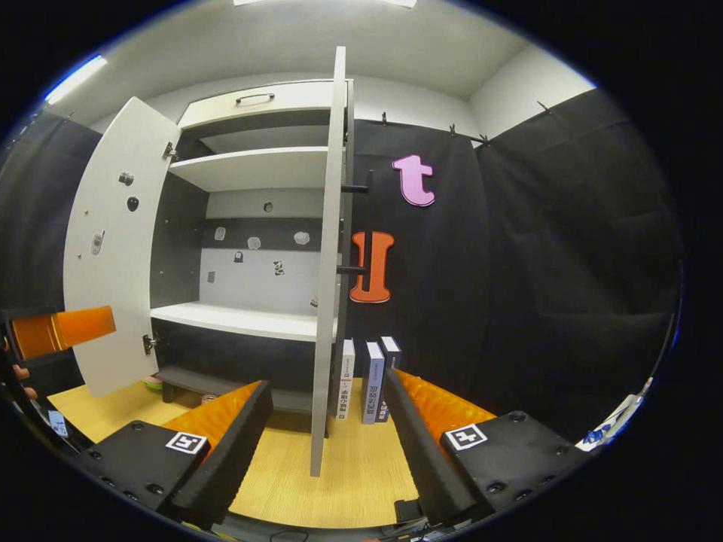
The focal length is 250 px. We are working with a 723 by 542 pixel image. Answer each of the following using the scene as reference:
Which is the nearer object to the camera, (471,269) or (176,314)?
(176,314)

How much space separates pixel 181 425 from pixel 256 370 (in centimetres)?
59.7

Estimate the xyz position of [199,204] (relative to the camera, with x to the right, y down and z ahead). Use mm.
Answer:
(-515, -256, 622)

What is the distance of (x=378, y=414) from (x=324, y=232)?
0.574 metres

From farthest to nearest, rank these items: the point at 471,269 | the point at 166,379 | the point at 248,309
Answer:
the point at 471,269
the point at 248,309
the point at 166,379

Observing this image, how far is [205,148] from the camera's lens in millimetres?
553

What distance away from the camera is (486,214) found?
92.9 cm

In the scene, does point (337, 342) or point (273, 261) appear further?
point (273, 261)

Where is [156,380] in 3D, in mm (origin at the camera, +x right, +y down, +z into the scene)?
(-586, 372, 434)

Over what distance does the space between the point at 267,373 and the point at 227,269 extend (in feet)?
1.271

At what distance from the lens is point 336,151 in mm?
204

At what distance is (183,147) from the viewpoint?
0.443 meters

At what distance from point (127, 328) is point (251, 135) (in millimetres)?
671

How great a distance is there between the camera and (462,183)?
93.3 centimetres

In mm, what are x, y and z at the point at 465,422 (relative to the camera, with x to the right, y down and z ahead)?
(49, 72, 76)

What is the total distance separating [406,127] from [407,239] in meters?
0.647

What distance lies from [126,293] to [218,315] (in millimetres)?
238

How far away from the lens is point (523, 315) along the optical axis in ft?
2.469

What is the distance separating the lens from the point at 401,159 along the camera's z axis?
0.924 meters

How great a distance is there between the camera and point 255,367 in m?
0.583

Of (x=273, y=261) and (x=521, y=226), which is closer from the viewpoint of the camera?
(x=273, y=261)

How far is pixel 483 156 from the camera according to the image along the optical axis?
0.945 metres

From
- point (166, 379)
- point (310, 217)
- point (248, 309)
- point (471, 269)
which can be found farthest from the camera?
point (471, 269)
